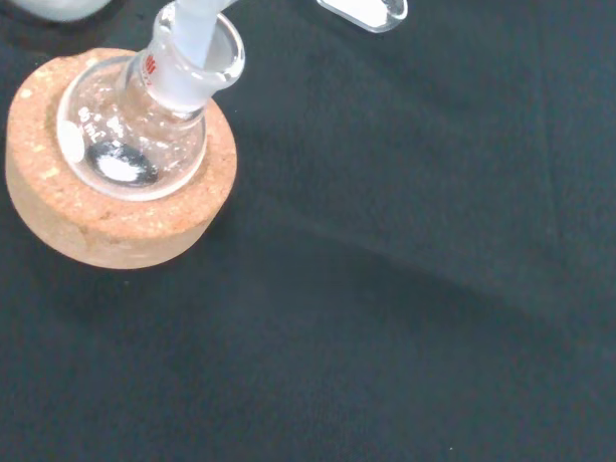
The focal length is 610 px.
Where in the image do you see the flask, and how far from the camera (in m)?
(132,143), 0.199 m

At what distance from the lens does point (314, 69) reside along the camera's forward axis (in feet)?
1.034

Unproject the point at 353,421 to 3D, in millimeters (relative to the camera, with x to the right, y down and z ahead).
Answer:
(18, 75, 241)

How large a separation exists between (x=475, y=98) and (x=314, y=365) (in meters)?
0.204

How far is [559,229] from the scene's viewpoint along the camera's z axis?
1.143ft

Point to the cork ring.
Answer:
(124, 227)

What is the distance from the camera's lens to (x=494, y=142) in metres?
0.356

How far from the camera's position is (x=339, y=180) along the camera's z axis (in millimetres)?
291

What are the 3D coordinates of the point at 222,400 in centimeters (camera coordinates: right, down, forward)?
(-3.1, 6.1, 22.2)

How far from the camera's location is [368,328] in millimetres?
263

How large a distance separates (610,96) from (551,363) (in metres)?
0.227

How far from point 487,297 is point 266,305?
11.9 centimetres

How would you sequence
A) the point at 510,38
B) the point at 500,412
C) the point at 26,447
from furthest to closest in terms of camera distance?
the point at 510,38 > the point at 500,412 > the point at 26,447

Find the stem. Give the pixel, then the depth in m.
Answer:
(196, 22), 0.164 m

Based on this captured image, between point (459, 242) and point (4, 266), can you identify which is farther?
point (459, 242)

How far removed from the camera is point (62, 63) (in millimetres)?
216

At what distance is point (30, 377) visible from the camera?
0.198 metres

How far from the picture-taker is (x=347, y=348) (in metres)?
0.254

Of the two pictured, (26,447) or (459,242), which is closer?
(26,447)

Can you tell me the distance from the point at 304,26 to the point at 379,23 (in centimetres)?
4.8
